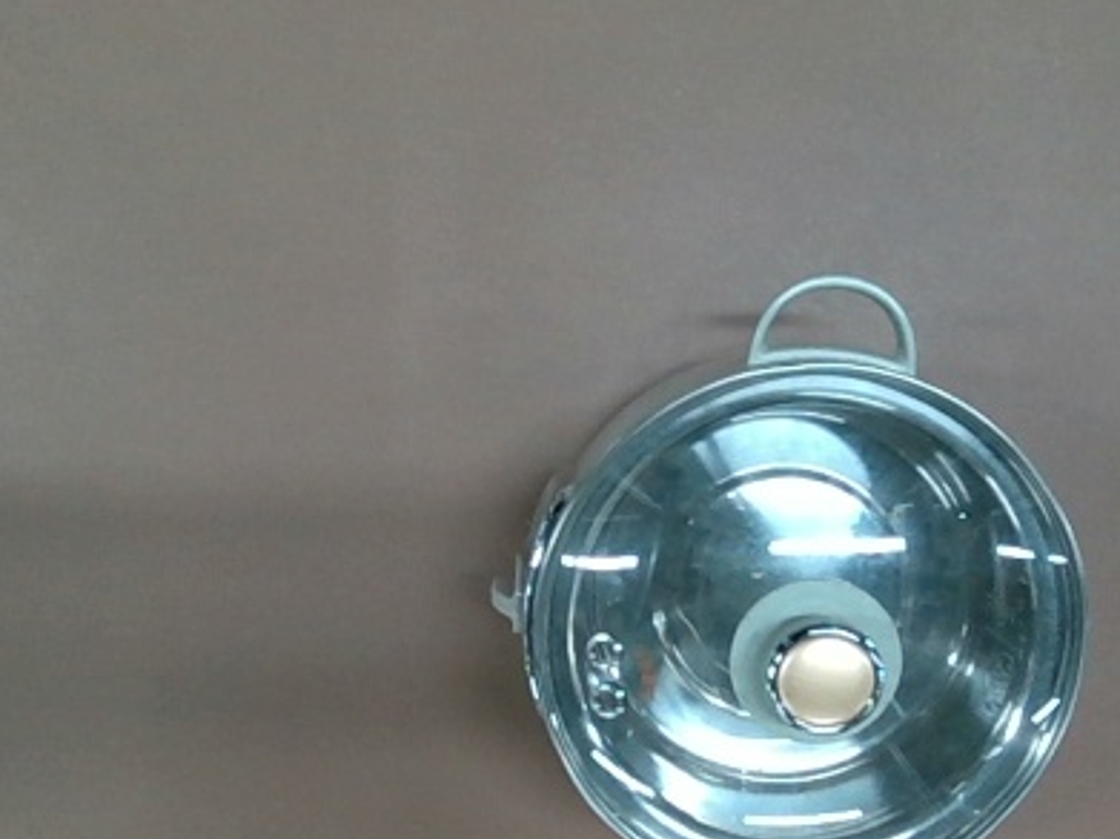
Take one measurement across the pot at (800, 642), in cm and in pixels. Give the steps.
True size: about 24.3 cm
Edges: (578, 790), (1023, 461)
Apparent size = sqrt((1023 - 578)^2 + (790 - 461)^2) = 553 px
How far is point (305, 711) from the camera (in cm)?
62.5
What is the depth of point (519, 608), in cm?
51.1
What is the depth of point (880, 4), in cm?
55.0
